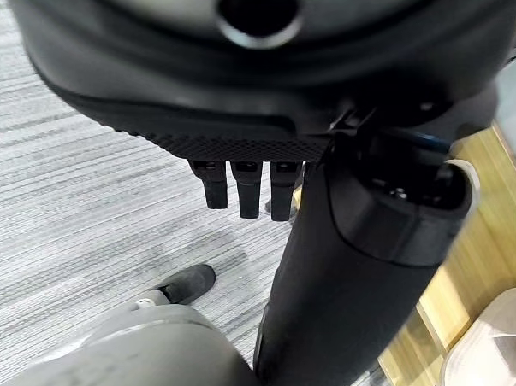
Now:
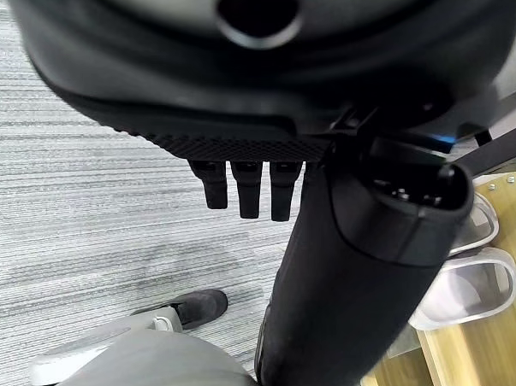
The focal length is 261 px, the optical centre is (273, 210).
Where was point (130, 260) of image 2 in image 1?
[106, 256]
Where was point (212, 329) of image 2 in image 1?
[206, 301]
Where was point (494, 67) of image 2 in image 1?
on the gripper
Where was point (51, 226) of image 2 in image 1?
[16, 242]
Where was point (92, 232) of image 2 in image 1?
[59, 238]
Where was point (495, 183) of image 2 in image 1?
hidden
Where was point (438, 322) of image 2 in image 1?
hidden
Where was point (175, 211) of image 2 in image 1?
[139, 198]
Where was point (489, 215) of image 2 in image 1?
hidden
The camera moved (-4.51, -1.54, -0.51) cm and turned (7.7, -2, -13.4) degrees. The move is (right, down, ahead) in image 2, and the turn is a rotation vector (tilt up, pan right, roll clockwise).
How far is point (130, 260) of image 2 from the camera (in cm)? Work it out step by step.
Same point in image 1: (106, 256)
Lens distortion: small
Corrected for the turn = (106, 256) rotated by (-7.7, 2, 13.4) degrees = (105, 252)
Parallax in x = 105 − 130 = -25 px
Pixels from centre = 105 − 273 = -168 px
Depth = (focal length × move right − pixels from centre × move ahead) ÷ parallax = (261 × (-4.51) − (-168) × (-0.51)) ÷ (-25) = (-1177.11 − 85.68) ÷ (-25) = -1262.79 ÷ (-25) = 50.5 cm
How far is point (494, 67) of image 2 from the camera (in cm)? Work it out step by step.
Same point in image 1: it moves with the camera, so can't triangulate
Estimated depth ≈ 4.3 cm
